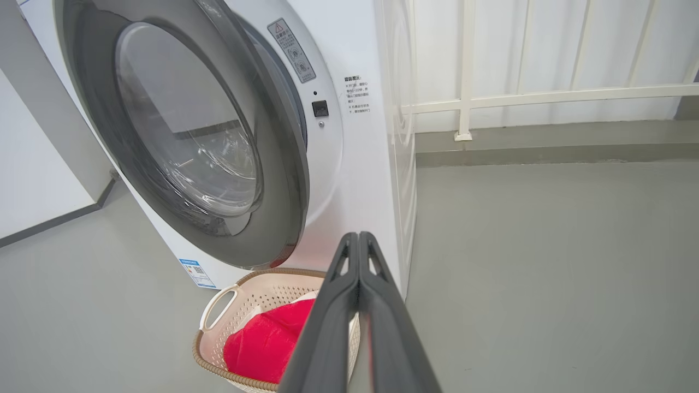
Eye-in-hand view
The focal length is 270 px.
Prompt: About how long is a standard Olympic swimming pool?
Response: An Olympic swimming pool is 50 metres long.

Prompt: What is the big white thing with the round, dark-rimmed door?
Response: It is a front-loading washing machine or dryer with its door open.

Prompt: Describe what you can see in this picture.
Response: A dark two-fingered gripper points at a light-coloured basket holding something red, beside a white front-loading machine on a grey floor, with a pale railing behind.

Prompt: What's the z-distance of the white railing at pixel x=545, y=99 from the camera?
Response: Approx. 43.0 inches.

Prompt: How far from pixel x=589, y=179 is the white railing at pixel x=545, y=99?
Response: Approx. 15.2 inches.

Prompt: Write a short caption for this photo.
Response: A gripper reaches toward a laundry basket in front of an open washing machine.

